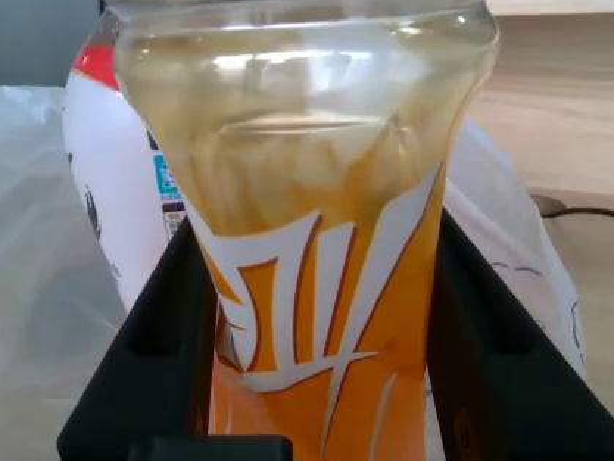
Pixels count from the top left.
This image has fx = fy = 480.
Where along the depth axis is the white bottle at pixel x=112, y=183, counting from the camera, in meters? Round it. 0.13 meters
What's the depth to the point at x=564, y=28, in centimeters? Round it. 39 centimeters
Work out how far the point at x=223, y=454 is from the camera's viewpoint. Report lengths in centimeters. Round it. 6 centimeters
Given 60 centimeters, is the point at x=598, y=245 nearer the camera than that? yes
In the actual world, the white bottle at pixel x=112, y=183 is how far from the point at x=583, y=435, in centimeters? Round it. 12 centimeters
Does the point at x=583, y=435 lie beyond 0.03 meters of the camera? yes
